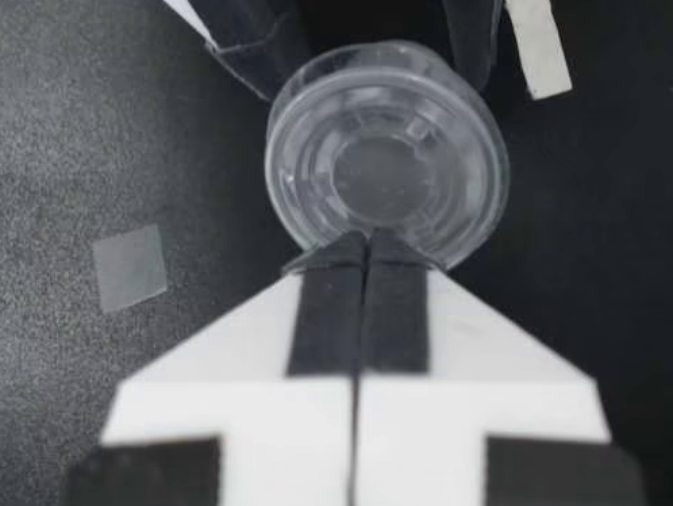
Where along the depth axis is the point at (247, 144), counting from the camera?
20.5 centimeters.
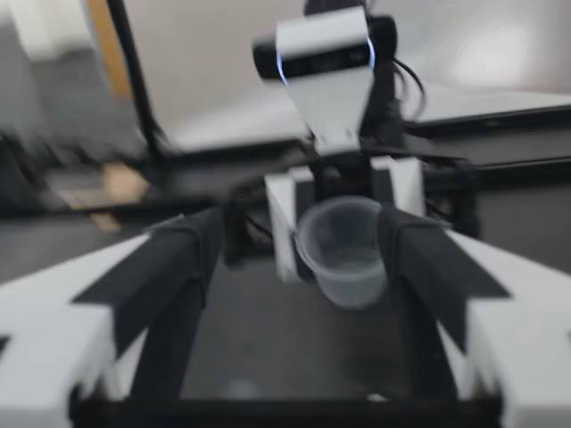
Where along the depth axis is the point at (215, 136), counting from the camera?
98.3 centimeters.
